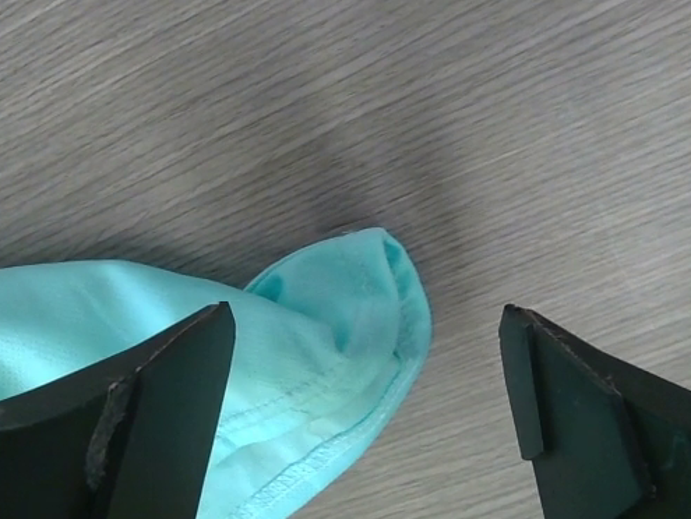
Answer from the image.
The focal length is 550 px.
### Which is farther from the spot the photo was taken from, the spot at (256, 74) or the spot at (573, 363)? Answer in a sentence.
Comparing the spot at (573, 363) and the spot at (256, 74), the more distant object is the spot at (256, 74).

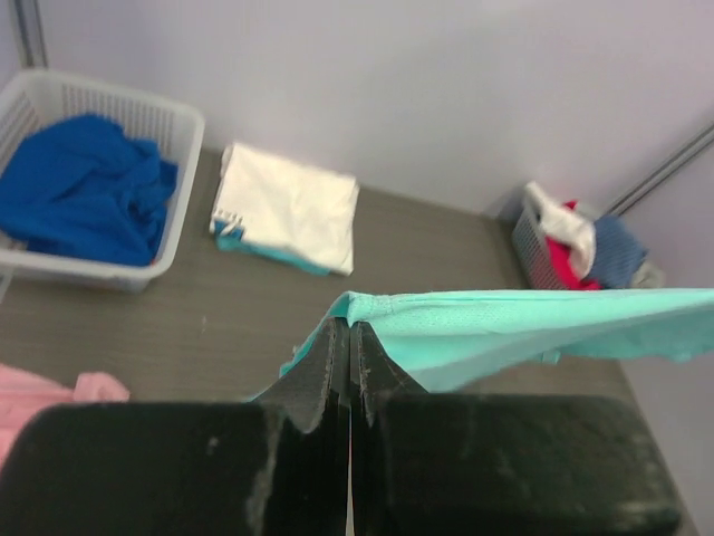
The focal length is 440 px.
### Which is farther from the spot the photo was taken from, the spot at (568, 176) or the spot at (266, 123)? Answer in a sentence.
Comparing the spot at (266, 123) and the spot at (568, 176), the more distant object is the spot at (568, 176).

